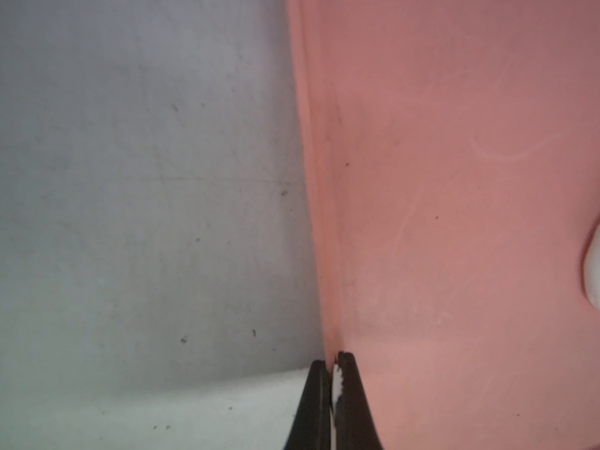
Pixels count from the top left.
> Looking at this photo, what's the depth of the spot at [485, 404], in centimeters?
12.0 cm.
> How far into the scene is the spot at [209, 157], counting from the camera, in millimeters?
77 mm.
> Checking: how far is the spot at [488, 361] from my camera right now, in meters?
0.112 m.
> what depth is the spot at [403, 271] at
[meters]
0.093 m.
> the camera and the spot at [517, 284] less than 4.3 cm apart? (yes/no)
No.
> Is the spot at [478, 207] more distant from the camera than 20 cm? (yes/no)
No.
